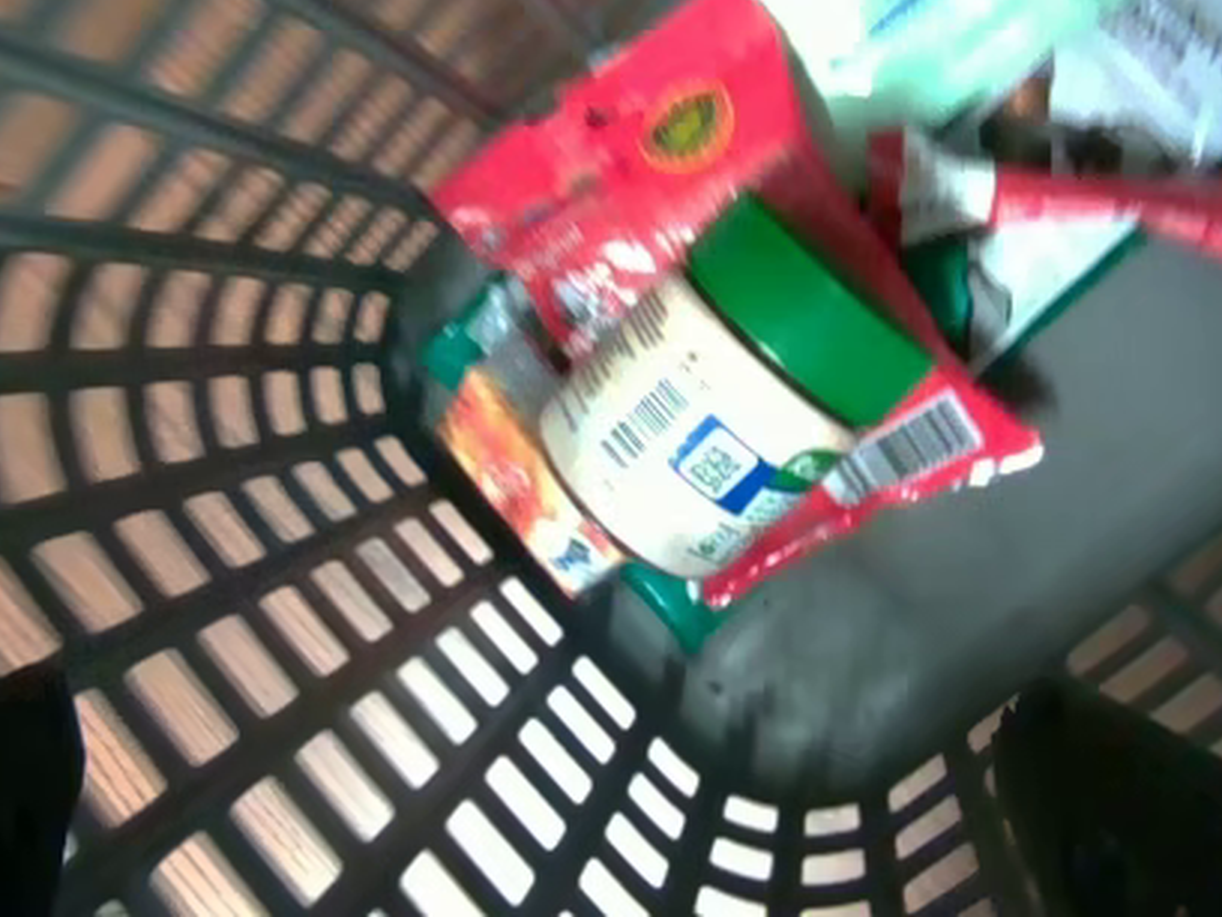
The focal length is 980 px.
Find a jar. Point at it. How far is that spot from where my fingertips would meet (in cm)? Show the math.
Where the fingertips would meet: at (520, 723), depth ~ 9.5 cm
Jar: at (699, 421), depth ~ 22.8 cm
Ahead = object depth - fingertip depth = 22.8 - 9.5 = 13.3 cm
Right of the fingertips ~ 4.1 cm
Down from the fingertips ~ -2.4 cm
Total distance = sqrt(ahead**2 + right**2 + down**2) = sqrt(13.3**2 + 4.1**2 + (-2.4)**2) = 14.1 cm
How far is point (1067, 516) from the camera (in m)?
0.291
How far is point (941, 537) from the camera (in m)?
0.305
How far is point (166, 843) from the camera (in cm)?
18.1
